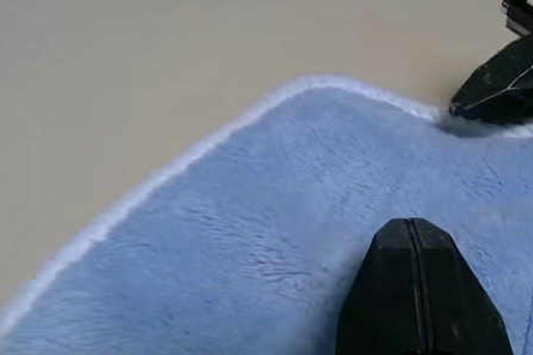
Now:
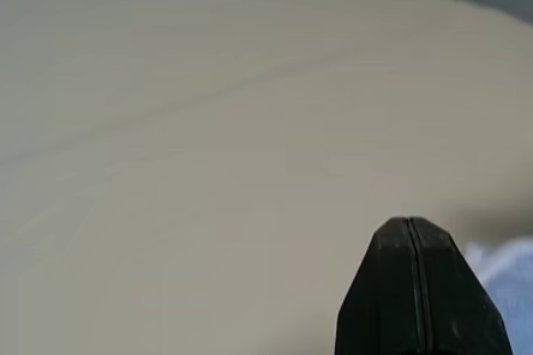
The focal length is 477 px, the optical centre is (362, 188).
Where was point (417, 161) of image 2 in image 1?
[234, 40]
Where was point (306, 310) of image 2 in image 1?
[90, 217]
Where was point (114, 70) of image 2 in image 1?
out of view
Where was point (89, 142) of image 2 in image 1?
out of view
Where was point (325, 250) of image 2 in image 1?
[117, 148]
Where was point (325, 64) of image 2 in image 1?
out of view
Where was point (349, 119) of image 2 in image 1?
[152, 5]
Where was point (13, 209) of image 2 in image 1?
out of view
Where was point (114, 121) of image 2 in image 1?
out of view
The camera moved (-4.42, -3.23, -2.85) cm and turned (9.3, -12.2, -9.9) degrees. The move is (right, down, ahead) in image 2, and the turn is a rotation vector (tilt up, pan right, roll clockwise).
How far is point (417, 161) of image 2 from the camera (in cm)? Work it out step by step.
In image 1: (234, 40)
Lens distortion: small
Without the rotation = (234, 40) rotated by (-9.3, 12.2, 9.9) degrees = (360, 114)
Disparity in x = 360 - 417 = -57 px
Pixels from centre = 360 - 362 = -2 px
Depth = (focal length · move right - pixels from centre · move ahead) / disparity = (477 · (-4.42) - (-2) · (-2.85)) / (-57) = (-2108.34 - 5.7) / (-57) = -2114.04 / (-57) = 37.1 cm
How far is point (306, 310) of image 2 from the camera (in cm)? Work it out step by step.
In image 1: (90, 217)
Lens distortion: small
Without the rotation = (90, 217) rotated by (-9.3, 12.2, 9.9) degrees = (201, 254)
Disparity in x = 201 - 306 = -105 px
Pixels from centre = 201 - 362 = -161 px
Depth = (focal length · move right - pixels from centre · move ahead) / disparity = (477 · (-4.42) - (-161) · (-2.85)) / (-105) = (-2108.34 - 458.85) / (-105) = -2567.19 / (-105) = 24.4 cm
